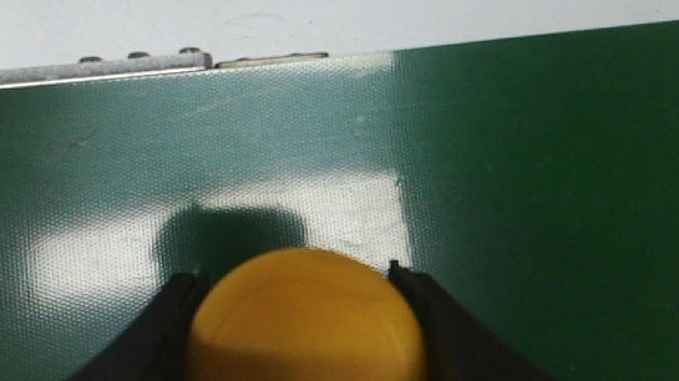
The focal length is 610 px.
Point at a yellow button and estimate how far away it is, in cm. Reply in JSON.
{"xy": [307, 354], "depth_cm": 9.5}
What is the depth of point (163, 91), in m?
0.17
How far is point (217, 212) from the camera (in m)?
0.17
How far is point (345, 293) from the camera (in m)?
0.10
